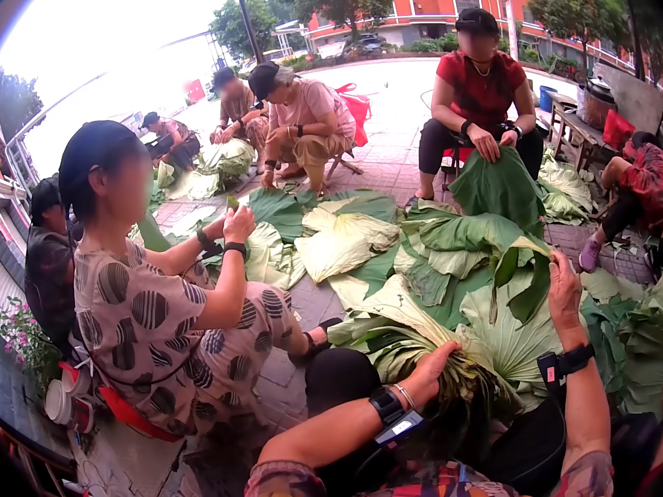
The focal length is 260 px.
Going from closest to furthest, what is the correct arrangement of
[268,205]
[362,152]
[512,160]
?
1. [512,160]
2. [268,205]
3. [362,152]

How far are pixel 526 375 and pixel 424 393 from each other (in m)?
0.50

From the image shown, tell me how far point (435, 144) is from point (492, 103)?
33.3 centimetres

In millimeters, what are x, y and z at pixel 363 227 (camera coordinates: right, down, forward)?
(147, -97, 1178)

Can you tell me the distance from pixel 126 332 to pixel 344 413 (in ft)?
1.25

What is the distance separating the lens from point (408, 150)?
1.74 meters

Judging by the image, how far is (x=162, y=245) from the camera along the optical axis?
37.79 inches

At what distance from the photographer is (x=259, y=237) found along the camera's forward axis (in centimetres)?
126.6

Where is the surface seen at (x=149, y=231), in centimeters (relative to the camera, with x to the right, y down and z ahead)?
(-80.8, -7.6, 92.3)

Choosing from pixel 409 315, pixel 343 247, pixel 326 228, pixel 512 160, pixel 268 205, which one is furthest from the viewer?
pixel 268 205

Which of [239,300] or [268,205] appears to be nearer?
[239,300]

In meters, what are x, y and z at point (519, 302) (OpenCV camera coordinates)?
(0.472, 0.139, 0.506)

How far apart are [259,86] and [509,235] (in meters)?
1.23

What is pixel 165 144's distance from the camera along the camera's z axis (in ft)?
6.31

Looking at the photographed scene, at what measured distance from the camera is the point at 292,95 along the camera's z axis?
3.767 feet

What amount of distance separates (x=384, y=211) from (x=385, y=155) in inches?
27.74

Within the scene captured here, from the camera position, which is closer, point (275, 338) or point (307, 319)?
point (275, 338)

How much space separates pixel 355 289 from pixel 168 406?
2.487 ft

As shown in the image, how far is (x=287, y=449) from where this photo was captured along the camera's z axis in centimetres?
25.5

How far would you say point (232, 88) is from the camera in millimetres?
1560

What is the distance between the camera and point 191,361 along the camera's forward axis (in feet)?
1.60

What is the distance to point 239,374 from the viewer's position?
1.694 ft

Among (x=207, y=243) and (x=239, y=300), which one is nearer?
(x=239, y=300)
